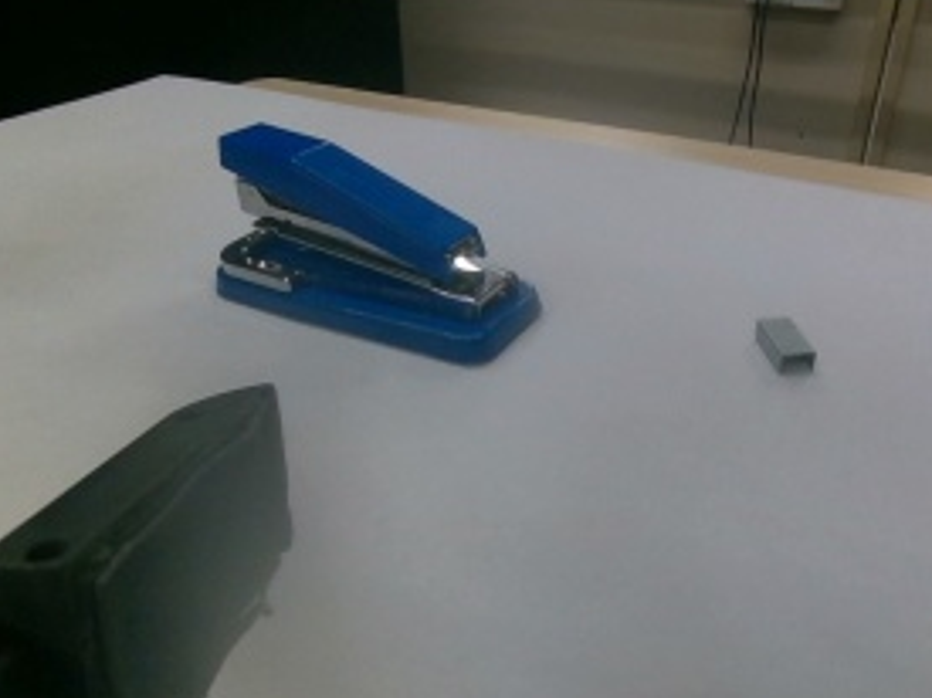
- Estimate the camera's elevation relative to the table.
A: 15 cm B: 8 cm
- A: 15 cm
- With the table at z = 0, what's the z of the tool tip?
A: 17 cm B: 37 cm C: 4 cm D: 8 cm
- D: 8 cm
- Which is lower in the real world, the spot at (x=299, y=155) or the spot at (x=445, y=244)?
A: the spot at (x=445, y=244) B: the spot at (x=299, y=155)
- A: the spot at (x=445, y=244)
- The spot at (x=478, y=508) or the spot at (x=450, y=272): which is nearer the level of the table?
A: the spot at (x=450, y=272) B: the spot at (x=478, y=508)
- B: the spot at (x=478, y=508)
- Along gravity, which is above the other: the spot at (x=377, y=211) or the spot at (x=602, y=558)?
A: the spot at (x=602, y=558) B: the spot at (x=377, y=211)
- B: the spot at (x=377, y=211)
